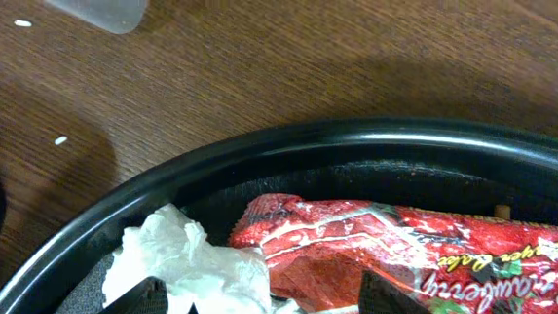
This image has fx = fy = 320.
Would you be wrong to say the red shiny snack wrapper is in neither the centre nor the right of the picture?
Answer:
yes
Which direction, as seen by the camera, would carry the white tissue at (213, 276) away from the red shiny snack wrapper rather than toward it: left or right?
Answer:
left
